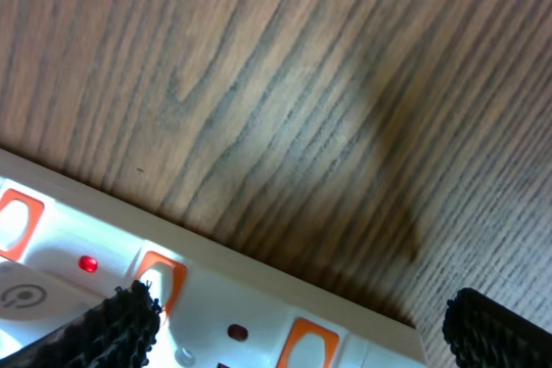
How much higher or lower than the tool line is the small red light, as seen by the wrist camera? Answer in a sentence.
In the tool frame, the up-or-down offset from the tool line to the small red light is 2 mm up.
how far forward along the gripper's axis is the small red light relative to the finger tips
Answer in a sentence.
In the gripper's forward direction, the gap from the tips to the small red light measures 16 mm.
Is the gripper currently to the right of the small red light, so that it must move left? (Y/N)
Y
